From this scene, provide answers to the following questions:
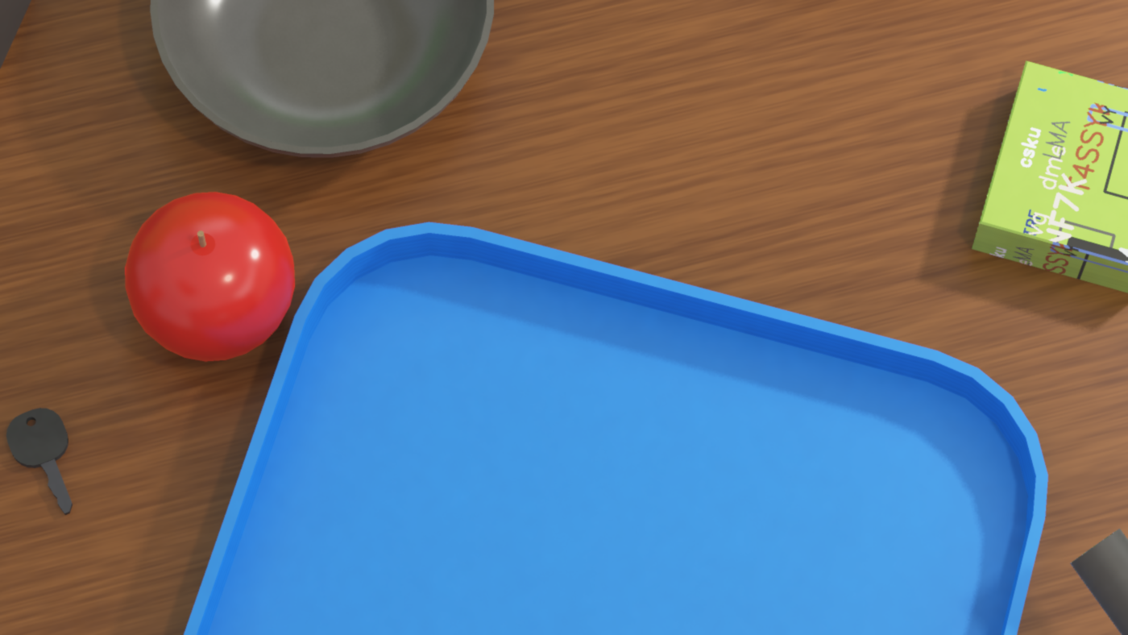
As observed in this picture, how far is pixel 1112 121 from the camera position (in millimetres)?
1345

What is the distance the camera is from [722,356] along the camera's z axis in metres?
1.328

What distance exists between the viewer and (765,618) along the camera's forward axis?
4.214ft

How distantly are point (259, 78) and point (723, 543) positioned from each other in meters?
0.280

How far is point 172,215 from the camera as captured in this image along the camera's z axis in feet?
4.234

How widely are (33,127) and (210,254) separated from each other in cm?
13.5

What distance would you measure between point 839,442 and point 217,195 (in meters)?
0.267

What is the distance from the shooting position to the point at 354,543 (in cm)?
129.5

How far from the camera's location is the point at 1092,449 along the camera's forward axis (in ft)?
4.321

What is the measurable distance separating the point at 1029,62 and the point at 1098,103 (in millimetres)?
33

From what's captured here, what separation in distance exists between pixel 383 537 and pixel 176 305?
0.123 m

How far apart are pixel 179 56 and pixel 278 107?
0.047 metres

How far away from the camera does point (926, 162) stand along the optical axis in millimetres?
1367

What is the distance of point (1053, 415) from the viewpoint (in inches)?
52.07

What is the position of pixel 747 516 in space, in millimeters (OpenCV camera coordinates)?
(73, 79, 1301)

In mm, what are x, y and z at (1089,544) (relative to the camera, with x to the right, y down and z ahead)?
(209, 90, 1301)

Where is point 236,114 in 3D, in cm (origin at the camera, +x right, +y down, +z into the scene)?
(-13.6, -8.4, 135.6)

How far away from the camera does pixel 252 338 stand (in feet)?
4.249
